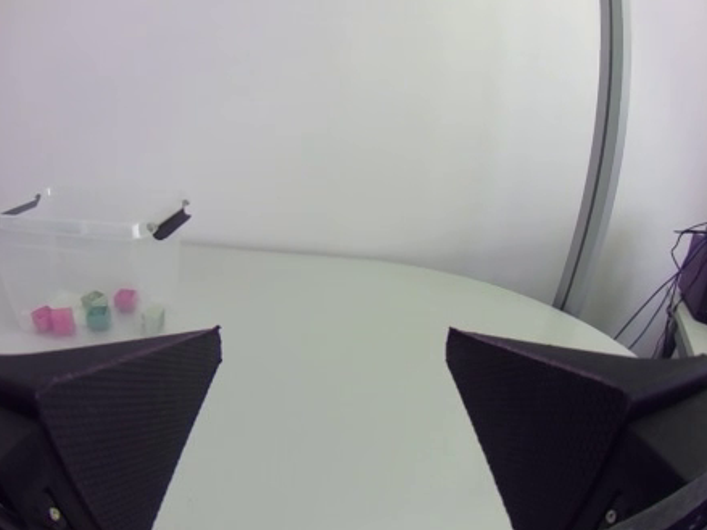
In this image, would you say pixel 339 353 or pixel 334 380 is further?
pixel 339 353

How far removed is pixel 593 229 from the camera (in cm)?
60.4

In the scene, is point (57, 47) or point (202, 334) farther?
point (57, 47)

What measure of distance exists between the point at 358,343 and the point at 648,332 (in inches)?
51.27

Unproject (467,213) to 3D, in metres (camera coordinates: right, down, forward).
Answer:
(0.271, -0.119, 0.833)

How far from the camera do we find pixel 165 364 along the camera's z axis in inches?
2.76

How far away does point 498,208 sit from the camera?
0.836 metres

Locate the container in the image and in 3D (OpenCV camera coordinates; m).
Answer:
[87,261], at (-0.287, 0.001, 0.322)

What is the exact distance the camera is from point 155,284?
41.3 centimetres

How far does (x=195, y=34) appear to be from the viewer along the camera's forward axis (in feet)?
2.018

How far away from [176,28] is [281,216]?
49.6 cm

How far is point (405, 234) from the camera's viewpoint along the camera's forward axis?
835mm

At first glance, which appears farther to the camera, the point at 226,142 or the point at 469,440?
the point at 226,142

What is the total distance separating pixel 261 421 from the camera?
0.342 metres

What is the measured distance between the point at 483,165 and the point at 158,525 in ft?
2.832

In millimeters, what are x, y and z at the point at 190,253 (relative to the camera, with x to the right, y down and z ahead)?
(-344, -21, 723)

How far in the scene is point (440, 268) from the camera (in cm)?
87.7

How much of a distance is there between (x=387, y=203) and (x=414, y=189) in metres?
0.070
